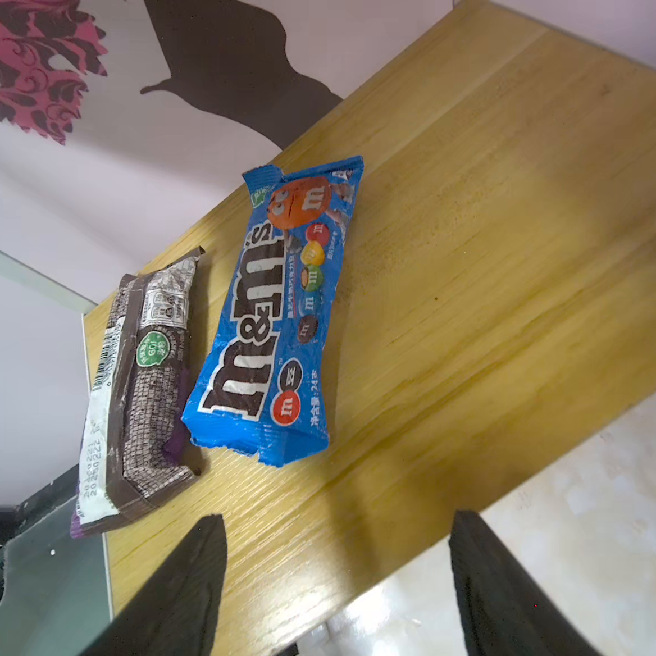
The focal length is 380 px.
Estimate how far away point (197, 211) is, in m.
0.27
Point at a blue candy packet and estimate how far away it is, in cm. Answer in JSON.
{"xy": [254, 410], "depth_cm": 14.2}
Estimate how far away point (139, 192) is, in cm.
24.2
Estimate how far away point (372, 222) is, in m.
0.17
